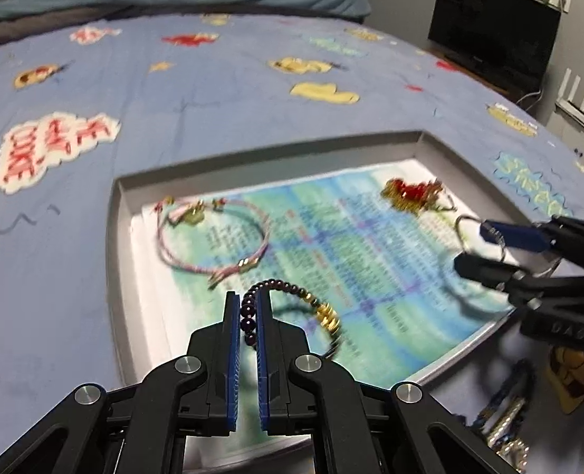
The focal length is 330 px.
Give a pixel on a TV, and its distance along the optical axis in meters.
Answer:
(492, 26), 1.085 meters

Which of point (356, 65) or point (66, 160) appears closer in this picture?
point (66, 160)

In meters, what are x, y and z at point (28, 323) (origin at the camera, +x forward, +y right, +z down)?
(0.140, -0.152, 0.055)

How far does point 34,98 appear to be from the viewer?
1.102ft

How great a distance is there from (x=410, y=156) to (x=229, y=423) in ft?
1.03

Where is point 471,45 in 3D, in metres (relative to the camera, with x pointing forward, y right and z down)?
(1.238, 0.939, -0.923)

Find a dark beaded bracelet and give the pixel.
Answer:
[302, 295]

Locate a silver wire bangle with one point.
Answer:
[468,224]

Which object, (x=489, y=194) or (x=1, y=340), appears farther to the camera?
(x=489, y=194)

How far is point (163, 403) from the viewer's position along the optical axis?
0.194ft

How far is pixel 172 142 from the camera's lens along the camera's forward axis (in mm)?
294

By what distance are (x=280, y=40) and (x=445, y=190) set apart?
572 mm

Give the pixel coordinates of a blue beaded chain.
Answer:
(508, 406)

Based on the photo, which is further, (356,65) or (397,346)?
(356,65)

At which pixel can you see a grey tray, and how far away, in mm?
[123, 242], 185 mm

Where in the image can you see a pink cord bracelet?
(212, 237)

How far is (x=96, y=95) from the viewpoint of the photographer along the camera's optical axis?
355mm

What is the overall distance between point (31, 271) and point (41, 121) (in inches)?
9.61

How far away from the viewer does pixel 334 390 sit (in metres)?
0.07

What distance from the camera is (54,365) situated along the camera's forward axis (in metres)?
0.13

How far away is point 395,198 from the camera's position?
0.27 m

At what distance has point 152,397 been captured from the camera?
2.36 inches

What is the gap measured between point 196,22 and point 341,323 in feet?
2.96
